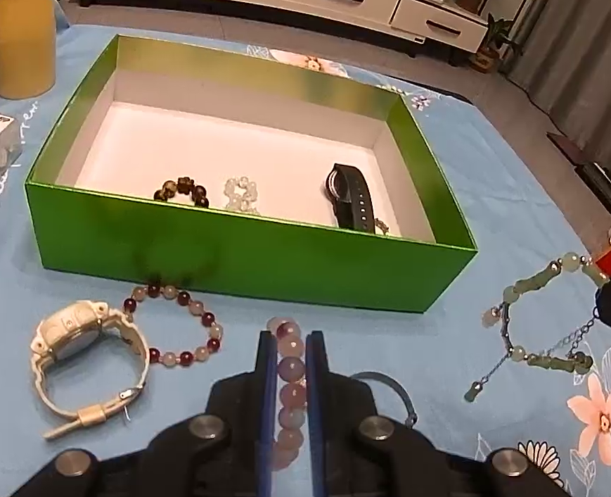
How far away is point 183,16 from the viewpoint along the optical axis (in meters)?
1.604

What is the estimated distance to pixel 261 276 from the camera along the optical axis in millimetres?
262

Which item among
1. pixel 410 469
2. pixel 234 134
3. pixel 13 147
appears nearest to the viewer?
pixel 410 469

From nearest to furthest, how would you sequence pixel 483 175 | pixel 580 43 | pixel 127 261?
pixel 127 261, pixel 483 175, pixel 580 43

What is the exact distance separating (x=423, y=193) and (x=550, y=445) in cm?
22.9

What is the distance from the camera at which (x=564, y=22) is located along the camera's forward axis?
6.741 feet

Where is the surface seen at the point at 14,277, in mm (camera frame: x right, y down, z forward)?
(-182, 19, 227)

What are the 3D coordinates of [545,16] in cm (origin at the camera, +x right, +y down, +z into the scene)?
(156.5, -146.3, 216.8)

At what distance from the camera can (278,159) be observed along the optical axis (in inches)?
15.03

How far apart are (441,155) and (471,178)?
4.6 centimetres

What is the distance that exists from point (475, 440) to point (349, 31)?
6.702 ft

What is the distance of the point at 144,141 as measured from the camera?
1.122 feet

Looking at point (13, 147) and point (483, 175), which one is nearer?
point (13, 147)

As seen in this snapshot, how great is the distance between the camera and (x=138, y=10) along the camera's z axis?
5.051 ft

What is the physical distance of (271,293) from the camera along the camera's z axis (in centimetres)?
27.7

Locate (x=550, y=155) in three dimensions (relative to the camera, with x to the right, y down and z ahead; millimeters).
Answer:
(1236, -455, 1883)

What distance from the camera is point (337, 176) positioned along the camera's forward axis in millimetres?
363

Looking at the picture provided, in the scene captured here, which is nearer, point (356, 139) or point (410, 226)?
point (410, 226)

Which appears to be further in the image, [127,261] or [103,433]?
[127,261]

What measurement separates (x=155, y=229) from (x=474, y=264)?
0.285m

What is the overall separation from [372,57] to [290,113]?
66.81 inches

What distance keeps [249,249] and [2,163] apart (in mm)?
217

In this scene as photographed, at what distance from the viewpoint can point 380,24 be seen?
188.6 cm
